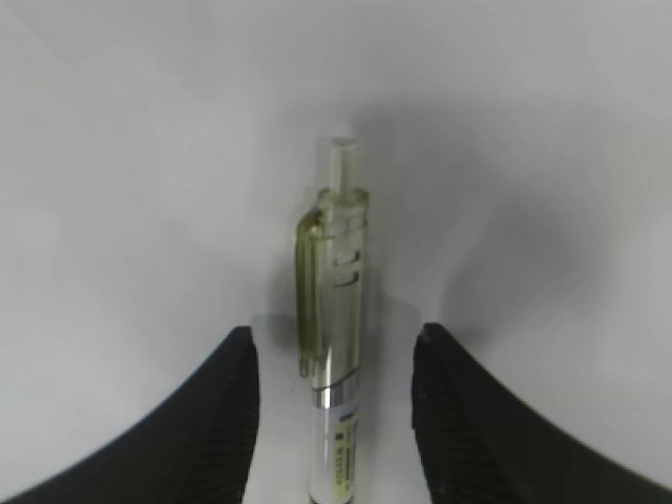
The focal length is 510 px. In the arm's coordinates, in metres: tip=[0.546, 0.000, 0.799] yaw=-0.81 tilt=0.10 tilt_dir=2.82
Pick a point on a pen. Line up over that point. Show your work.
Pen: at (336, 347)
Going straight down, the gripper lands at: (333, 340)
Error right in the image ≈ 0.001 m
Error up in the image ≈ 0.003 m
Image right, in the arm's axes = (cos(yaw), sin(yaw)) = (cos(-0.81), sin(-0.81)) = (0.689, -0.724)
Image up, in the arm's axes = (-sin(yaw), cos(yaw)) = (0.724, 0.689)
Move = error right × image right + error up × image up = 0.001 × (0.689, -0.724) + 0.003 × (0.724, 0.689) = (0.003, 0.001) m
New position = tip + move = (0.546, 0.000) + (0.003, 0.001) = (0.549, 0.001) m
Distance to move = √(0.003² + 0.001²) = 0.003 m
Lined up already (within 0.02 m)? 0.003 < 0.02, so yes
